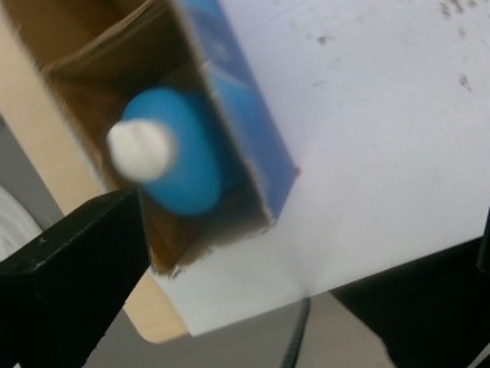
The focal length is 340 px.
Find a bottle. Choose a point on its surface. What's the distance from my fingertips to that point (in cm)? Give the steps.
Where the fingertips would meet: pixel (308, 210), depth ≈ 11.4 cm
Bottle: pixel (170, 150), depth ≈ 18.6 cm
Ahead = object depth − fingertip depth = 18.6 − 11.4 = 7.2 cm
Right of the fingertips ≈ -6.9 cm
Down from the fingertips ≈ -2.8 cm
Distance = √(ahead² + right² + down²) = √(7.2² + (-6.9)² + (-2.8)²) = 10.4 cm
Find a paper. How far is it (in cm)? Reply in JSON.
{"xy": [439, 97], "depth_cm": 33.8}
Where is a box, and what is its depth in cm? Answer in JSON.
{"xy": [113, 47], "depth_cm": 21.2}
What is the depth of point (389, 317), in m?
0.521
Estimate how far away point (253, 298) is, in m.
0.420
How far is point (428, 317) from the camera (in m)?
0.508
